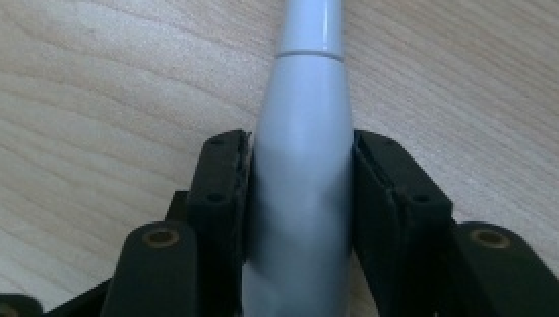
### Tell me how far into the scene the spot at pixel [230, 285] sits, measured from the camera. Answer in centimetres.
The depth is 8 cm.

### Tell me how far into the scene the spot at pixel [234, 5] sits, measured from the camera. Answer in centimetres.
The depth is 11 cm.

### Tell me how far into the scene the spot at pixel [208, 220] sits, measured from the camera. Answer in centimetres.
The depth is 7 cm.

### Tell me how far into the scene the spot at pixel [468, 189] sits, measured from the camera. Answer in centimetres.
The depth is 11 cm.

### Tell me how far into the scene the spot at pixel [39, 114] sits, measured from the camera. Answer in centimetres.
The depth is 12 cm.

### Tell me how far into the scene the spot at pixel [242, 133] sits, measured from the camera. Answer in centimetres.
The depth is 11 cm.

